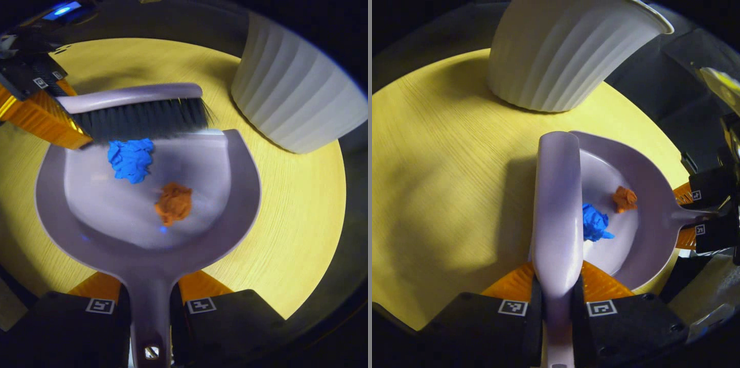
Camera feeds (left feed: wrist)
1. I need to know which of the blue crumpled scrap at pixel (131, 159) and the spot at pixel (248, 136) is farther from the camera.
The spot at pixel (248, 136) is more distant.
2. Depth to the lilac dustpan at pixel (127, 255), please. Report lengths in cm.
12.3 cm or so.
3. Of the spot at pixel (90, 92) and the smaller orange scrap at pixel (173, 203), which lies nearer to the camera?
The smaller orange scrap at pixel (173, 203) is closest.
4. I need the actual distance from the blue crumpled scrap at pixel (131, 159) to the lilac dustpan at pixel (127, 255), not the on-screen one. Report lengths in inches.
Just about 4.1 in.
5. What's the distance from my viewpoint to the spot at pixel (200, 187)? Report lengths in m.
The camera is 0.168 m from the spot at pixel (200, 187).
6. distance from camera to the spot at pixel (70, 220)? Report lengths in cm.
Around 12.3 cm.
